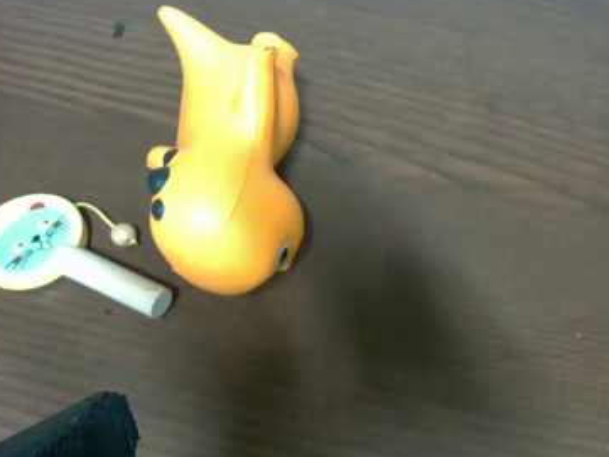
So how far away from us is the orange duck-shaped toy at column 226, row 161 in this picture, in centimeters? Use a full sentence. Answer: In this image, the depth of the orange duck-shaped toy at column 226, row 161 is roughly 24.2 cm.
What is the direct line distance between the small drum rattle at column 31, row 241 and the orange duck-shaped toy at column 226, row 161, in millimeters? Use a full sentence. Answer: The distance of the small drum rattle at column 31, row 241 from the orange duck-shaped toy at column 226, row 161 is about 112 mm.
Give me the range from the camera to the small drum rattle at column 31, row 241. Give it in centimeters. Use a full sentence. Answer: In camera coordinates, the small drum rattle at column 31, row 241 has a depth of 28.4 cm.
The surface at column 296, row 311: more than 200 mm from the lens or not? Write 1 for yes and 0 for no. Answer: 1
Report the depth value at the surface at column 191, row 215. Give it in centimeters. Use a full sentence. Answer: Seen from the camera, the surface at column 191, row 215 lies at a depth of 23.1 cm.
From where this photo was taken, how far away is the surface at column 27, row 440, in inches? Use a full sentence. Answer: The surface at column 27, row 440 is at a depth of 3.2 in.
